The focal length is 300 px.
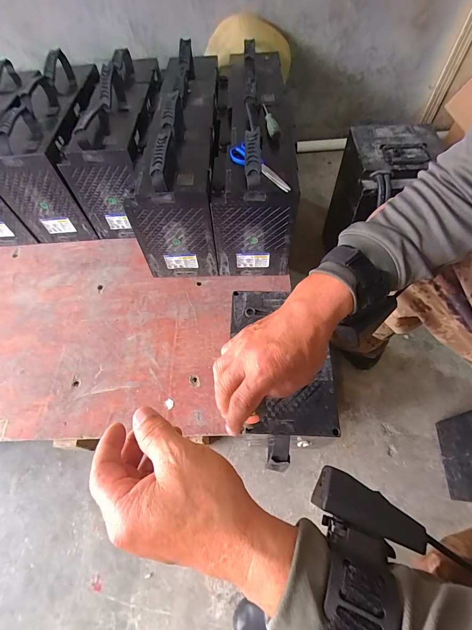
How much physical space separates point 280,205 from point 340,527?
0.538m

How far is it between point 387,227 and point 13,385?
2.574ft

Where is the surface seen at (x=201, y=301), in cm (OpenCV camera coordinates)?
(-8.8, -3.3, 76.7)

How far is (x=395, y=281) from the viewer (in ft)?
1.018

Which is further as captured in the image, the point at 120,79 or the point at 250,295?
the point at 120,79

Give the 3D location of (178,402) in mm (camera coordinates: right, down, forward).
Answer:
(-123, 185, 644)

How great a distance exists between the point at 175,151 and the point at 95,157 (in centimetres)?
18.0

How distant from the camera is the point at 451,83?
1.058 m

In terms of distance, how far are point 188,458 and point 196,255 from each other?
584 millimetres

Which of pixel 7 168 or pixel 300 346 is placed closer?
pixel 300 346

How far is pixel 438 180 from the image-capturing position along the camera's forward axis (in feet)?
0.989

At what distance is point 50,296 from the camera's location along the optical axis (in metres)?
0.797

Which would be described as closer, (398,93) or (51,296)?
(51,296)

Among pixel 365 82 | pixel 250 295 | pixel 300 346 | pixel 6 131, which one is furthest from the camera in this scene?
pixel 365 82

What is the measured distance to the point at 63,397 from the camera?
2.143 feet

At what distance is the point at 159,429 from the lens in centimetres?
22.3

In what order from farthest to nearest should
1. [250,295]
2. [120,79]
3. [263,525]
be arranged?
[120,79] > [250,295] > [263,525]

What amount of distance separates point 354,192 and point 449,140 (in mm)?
780

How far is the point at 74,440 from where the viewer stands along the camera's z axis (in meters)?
0.621

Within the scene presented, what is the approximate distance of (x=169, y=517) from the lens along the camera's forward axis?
18.2 cm

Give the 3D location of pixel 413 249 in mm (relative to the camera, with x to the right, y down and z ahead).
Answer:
(176, -65, 300)

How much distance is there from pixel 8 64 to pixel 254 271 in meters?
0.936

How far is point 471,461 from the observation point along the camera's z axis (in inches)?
22.66
